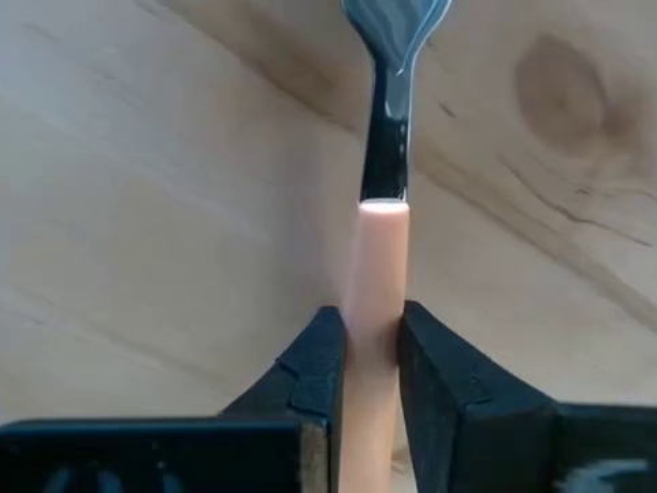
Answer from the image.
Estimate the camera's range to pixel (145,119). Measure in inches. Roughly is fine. It's about 4 inches away.
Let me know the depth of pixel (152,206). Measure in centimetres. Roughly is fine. Its depth is about 10 centimetres.
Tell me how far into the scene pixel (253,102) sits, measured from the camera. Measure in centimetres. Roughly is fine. The depth is 9 centimetres.
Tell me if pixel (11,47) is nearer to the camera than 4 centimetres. No.
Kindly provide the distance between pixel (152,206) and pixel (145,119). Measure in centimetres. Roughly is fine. Just about 2 centimetres.
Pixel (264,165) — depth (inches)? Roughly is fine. Approximately 4 inches.
